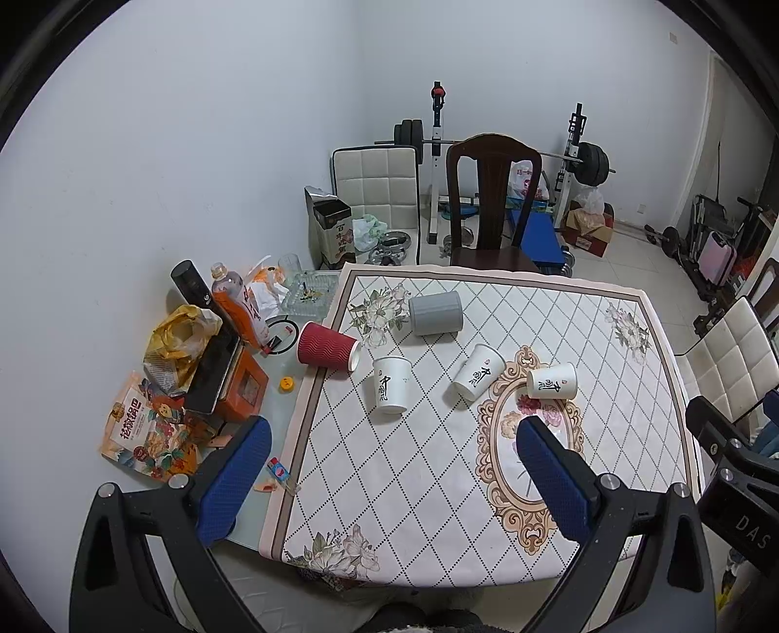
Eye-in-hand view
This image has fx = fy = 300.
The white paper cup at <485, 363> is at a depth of 514 millimetres.
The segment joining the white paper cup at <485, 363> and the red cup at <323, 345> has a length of 302 millimetres.
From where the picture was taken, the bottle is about 520 millimetres away.
